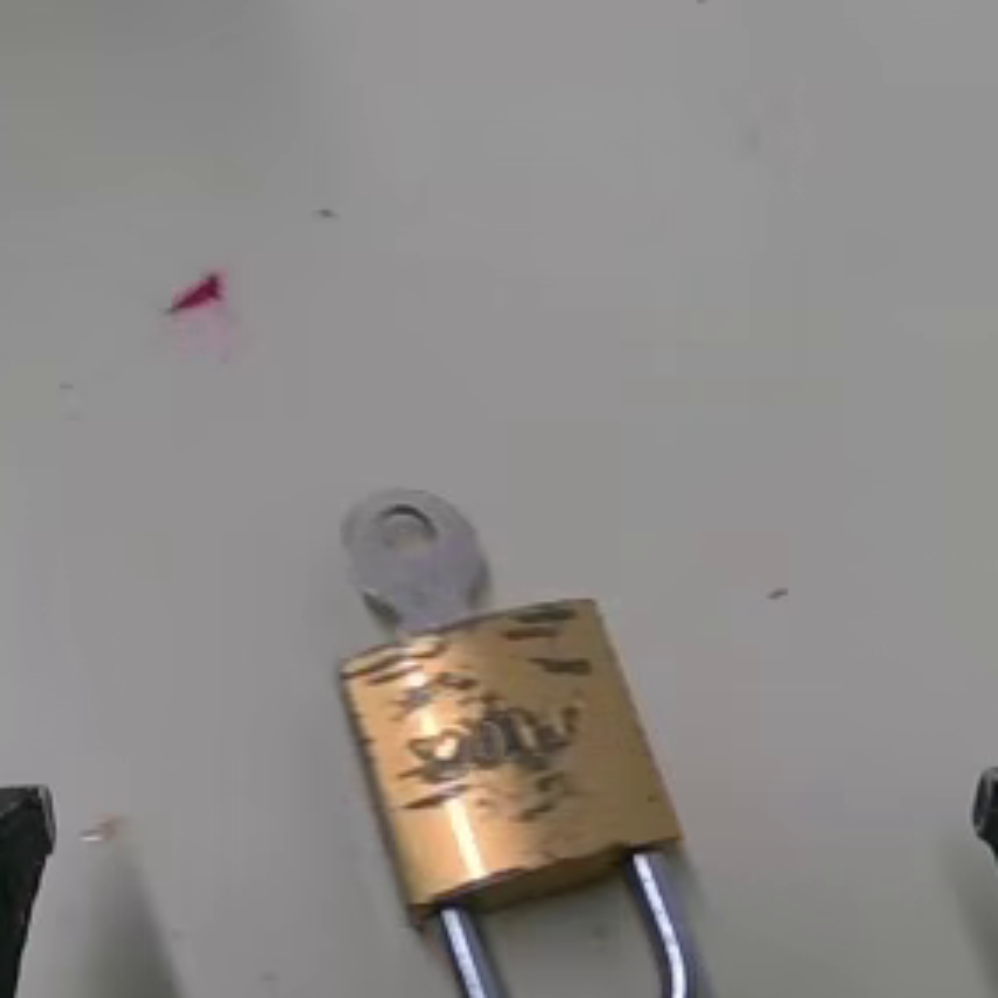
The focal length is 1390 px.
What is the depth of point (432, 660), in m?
0.111
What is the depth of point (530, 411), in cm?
13.5
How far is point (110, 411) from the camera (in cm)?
13.5
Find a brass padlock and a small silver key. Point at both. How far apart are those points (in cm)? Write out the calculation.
Brass padlock: pixel (502, 737), depth: about 10.8 cm
Small silver key: pixel (414, 551), depth: about 12.6 cm
Difference across the image: about 1.8 cm
Depth difference = 12.6 - 10.8 = 1.8 cm
Distance = sqrt(difference across the image^2 + depth difference^2) = sqrt(1.8^2 + 1.8^2) = 2.5 cm
